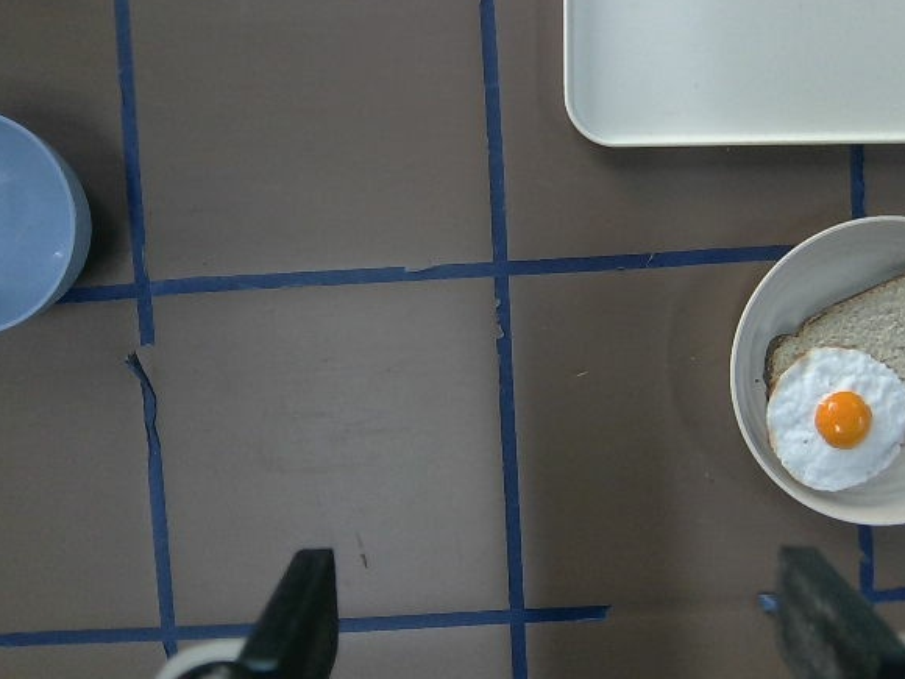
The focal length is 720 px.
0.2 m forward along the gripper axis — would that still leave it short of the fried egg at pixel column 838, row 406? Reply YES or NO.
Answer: YES.
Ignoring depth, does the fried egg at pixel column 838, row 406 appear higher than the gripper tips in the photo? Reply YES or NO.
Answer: YES.
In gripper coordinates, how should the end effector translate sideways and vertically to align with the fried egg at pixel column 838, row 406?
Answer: 20.3 cm right, 3.9 cm down.
